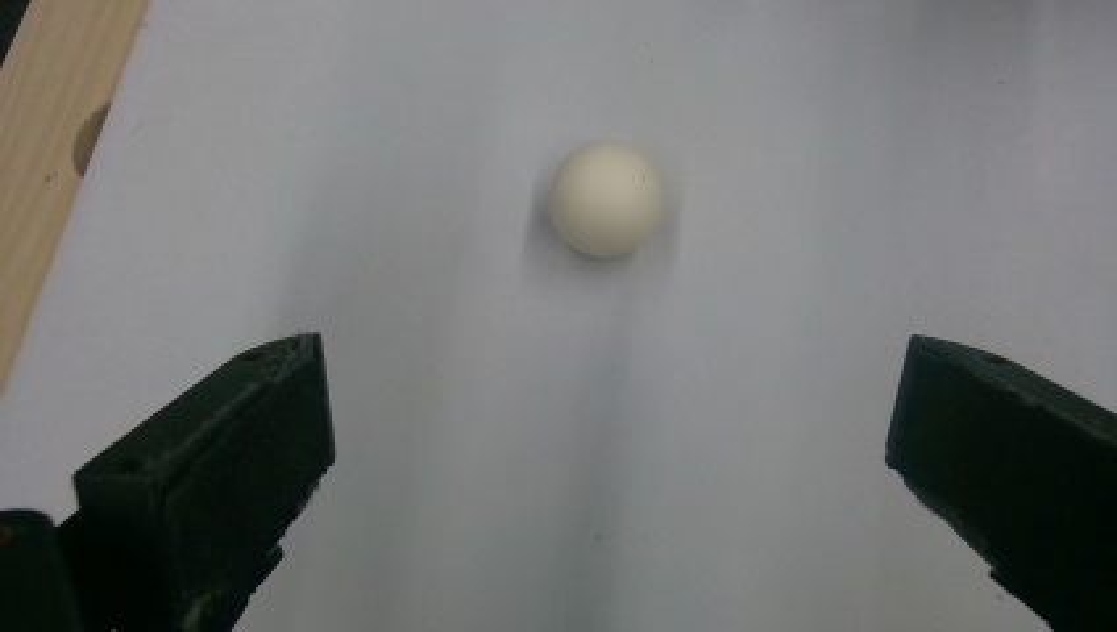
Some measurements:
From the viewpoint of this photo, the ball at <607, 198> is 188 millimetres away.
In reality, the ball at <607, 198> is 41 millimetres wide.
